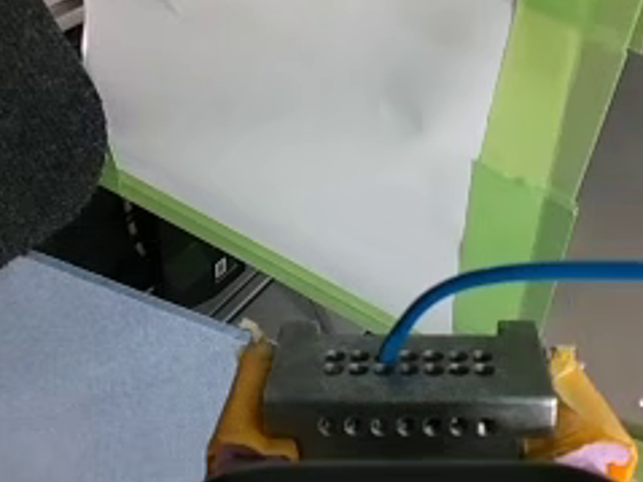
Q1. How distant is the spot at pixel [192, 130] from the spot at pixel [515, 49] (cm)? Leave out the unit.
A1. 22

Q2. Depth of the spot at pixel [95, 117] from the viewer (cm)? Leave out the unit.
A2. 49

Q3. Pick the farther one: the spot at pixel [192, 130] or the spot at pixel [28, 426].
A3. spot at pixel [28, 426]

Q4. Along the viewing direction, how far away is the spot at pixel [641, 340] (cm)? Leave out the unit.
A4. 31

